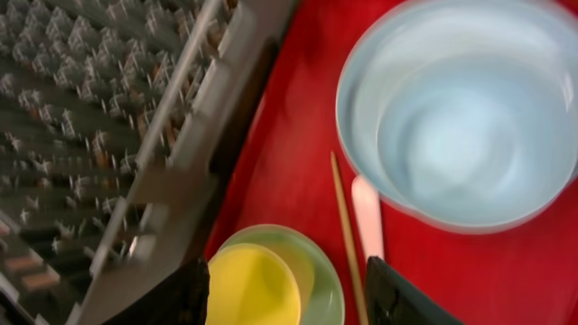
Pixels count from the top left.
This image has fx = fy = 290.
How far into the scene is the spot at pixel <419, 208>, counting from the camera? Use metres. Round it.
0.24 m
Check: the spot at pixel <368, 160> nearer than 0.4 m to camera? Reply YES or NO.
YES
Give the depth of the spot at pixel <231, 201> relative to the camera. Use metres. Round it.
0.30 m
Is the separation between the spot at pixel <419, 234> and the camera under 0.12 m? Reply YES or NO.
NO
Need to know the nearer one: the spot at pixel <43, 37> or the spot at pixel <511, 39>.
the spot at pixel <511, 39>
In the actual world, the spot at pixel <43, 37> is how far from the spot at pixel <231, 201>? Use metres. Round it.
0.37 m
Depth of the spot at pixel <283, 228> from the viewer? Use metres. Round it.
0.28 m
